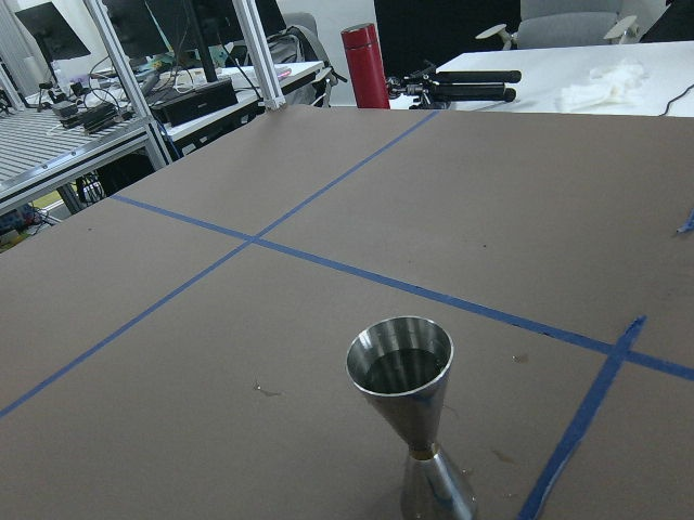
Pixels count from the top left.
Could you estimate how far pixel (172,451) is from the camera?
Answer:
about 35.8cm
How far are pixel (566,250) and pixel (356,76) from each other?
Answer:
about 64.3cm
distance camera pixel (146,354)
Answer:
about 45.8cm
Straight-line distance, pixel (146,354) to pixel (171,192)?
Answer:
about 39.7cm
